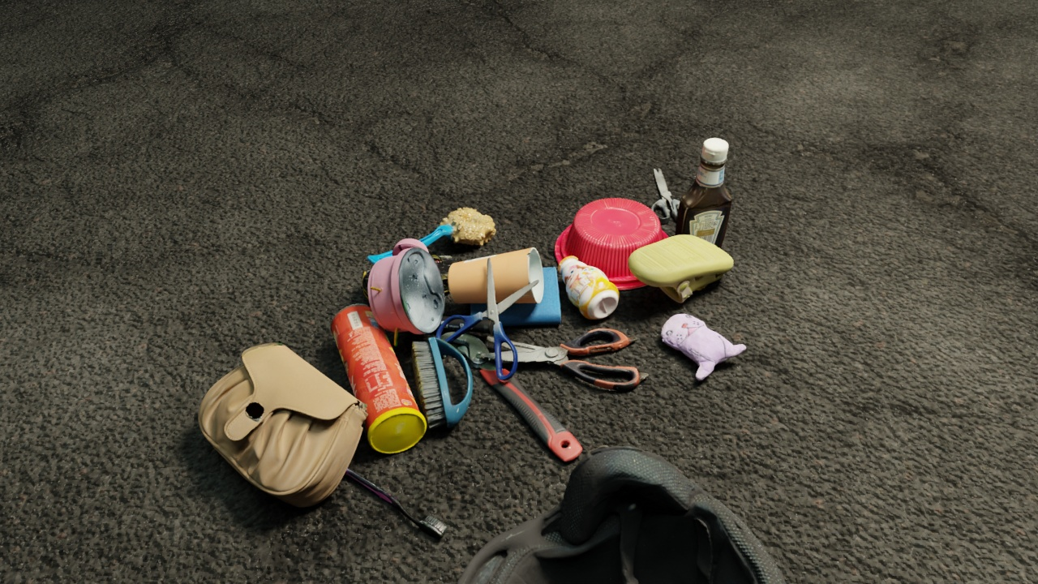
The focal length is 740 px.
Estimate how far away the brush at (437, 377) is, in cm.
96.1
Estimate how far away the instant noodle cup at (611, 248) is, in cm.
117.6
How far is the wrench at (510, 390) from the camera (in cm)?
97.1
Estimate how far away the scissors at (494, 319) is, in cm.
99.3
